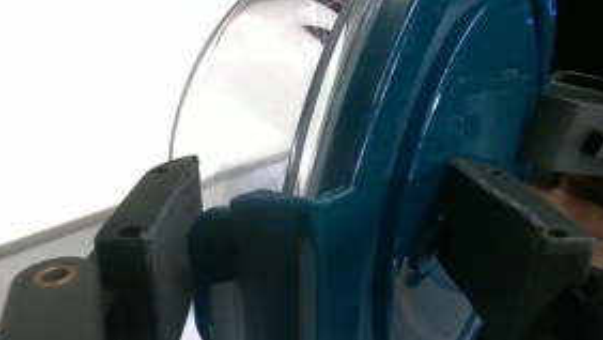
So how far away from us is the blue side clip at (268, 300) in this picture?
8.0 centimetres.
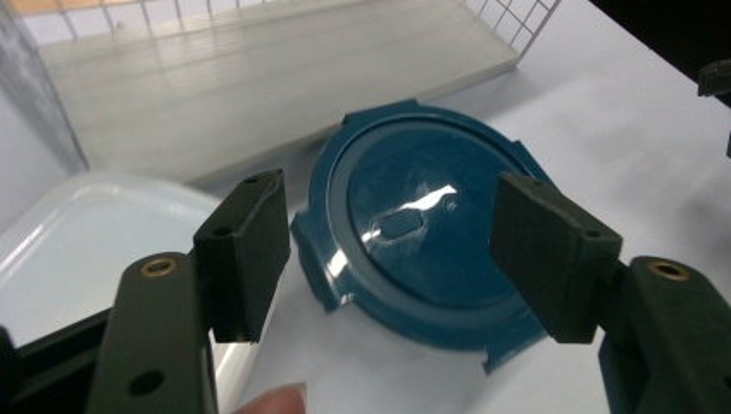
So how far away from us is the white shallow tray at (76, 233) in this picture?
15.9 centimetres.
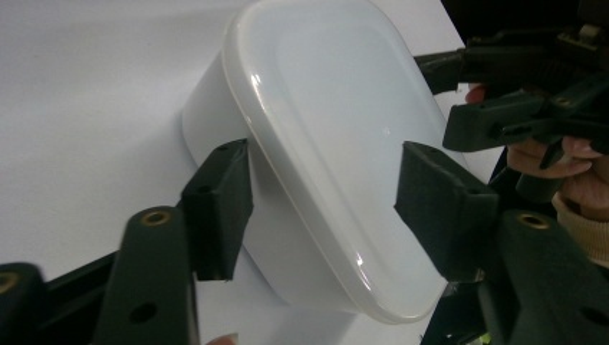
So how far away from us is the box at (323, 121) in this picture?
10.5 centimetres.
